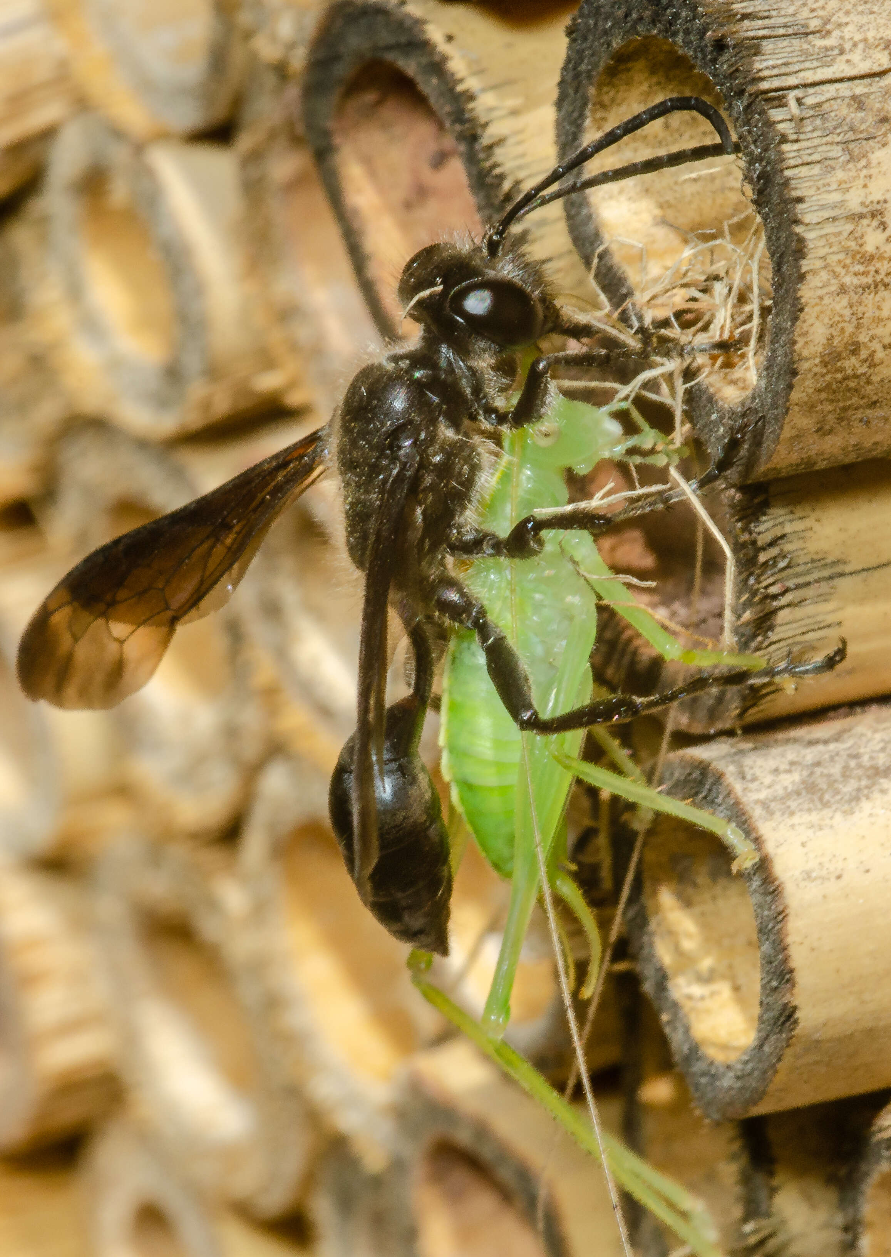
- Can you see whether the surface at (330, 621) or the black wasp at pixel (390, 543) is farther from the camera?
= surface at (330, 621)
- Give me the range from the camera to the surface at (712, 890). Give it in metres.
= 0.053
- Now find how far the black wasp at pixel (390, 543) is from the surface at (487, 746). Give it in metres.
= 0.007
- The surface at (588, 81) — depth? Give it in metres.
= 0.048
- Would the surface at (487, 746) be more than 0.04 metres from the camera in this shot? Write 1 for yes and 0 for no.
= 1
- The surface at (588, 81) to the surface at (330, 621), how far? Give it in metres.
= 0.028
